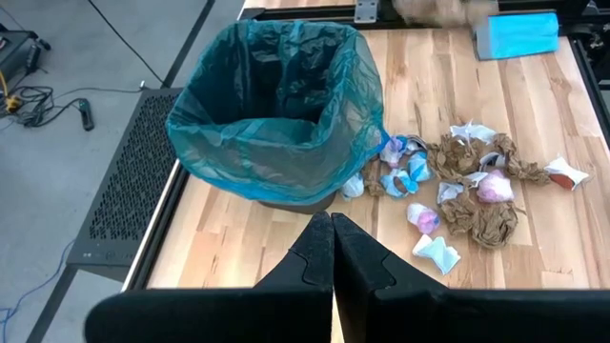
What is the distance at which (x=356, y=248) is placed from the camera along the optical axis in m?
0.077

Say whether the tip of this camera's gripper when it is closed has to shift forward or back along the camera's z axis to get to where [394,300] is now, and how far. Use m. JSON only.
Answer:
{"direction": "back", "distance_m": 0.056}

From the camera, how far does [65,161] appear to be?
171.8 centimetres

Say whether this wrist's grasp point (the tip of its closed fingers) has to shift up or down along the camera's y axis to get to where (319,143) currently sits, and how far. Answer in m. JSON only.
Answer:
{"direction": "up", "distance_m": 0.049}

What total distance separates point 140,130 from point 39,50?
82.70 inches

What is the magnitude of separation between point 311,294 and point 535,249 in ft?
1.725

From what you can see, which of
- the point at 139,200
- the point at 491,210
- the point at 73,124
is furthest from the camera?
the point at 73,124

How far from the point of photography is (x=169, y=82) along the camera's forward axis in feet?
6.359

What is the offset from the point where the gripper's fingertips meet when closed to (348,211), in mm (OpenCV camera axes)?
(57, 41, 399)

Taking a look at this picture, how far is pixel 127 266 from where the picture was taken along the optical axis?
0.738 metres

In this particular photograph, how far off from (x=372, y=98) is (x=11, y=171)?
2228mm

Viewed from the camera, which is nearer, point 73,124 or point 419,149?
point 419,149

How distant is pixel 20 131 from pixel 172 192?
6.699 feet

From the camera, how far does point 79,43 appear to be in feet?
7.609

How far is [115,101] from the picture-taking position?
192.1cm

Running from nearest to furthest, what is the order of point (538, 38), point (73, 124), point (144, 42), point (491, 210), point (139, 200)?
point (491, 210) → point (538, 38) → point (139, 200) → point (73, 124) → point (144, 42)

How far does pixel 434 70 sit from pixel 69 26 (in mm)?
3019

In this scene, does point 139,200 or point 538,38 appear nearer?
point 538,38

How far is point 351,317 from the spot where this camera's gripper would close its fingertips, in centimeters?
3.5

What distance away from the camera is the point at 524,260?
432 millimetres

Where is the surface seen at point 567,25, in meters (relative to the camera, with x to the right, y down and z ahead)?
(0.539, -0.309, 0.633)

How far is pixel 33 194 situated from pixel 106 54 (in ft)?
3.690

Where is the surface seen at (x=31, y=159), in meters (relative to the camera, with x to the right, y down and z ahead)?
(-1.589, -0.085, 1.760)

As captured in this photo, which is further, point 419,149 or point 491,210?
point 419,149

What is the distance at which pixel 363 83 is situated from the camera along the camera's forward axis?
1.171 feet

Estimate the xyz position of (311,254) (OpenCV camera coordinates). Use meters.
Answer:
(0.001, 0.019, 0.072)

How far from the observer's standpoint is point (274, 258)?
486 millimetres
